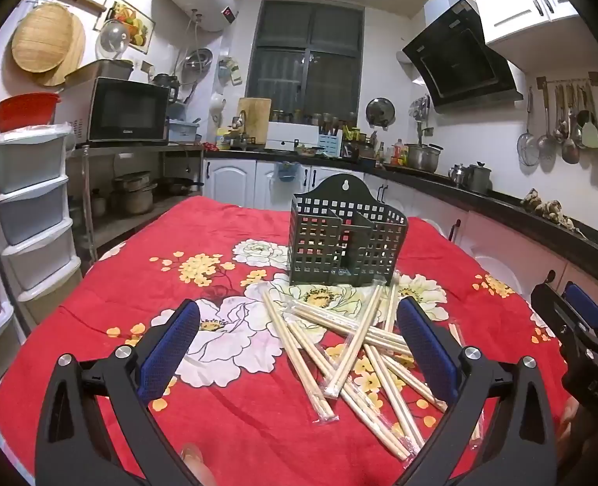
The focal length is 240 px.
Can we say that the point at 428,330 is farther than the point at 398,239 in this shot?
No

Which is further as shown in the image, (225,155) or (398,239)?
(225,155)

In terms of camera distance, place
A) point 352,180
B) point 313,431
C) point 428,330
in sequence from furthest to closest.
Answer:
point 352,180 > point 313,431 > point 428,330

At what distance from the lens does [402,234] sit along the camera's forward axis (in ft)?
1.149

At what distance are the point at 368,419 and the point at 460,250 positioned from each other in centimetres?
56.0

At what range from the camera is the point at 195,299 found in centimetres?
28.2

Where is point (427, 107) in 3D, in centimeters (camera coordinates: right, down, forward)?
(113.9, -118.5, 165.0)

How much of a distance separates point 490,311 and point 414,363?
21.4 centimetres

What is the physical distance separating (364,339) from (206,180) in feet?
5.926

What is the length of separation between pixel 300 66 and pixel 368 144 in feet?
3.682

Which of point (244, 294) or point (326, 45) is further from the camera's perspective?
point (326, 45)

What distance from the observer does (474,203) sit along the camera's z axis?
1.787ft

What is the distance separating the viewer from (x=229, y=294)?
0.304m

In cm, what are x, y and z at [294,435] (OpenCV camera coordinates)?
(-0.3, 14.2, 13.6)

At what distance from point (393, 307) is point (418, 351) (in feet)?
0.810

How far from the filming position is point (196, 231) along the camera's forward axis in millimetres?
488

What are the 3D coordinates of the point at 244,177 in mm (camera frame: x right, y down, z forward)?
(-412, -498, 1741)

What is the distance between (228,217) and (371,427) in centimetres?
56.5

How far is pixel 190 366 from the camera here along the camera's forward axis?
18.1 centimetres

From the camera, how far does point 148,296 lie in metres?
0.264

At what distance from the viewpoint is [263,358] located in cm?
20.8

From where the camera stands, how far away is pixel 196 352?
199mm

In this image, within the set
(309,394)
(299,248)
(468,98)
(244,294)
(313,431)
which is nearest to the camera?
(313,431)
